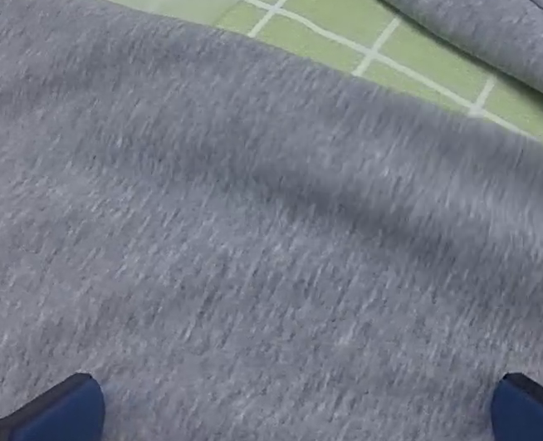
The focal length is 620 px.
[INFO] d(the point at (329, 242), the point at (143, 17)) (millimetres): 95
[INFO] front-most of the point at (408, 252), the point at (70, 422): point at (70, 422)
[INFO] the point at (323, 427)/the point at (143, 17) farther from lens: point at (143, 17)
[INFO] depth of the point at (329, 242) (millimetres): 166
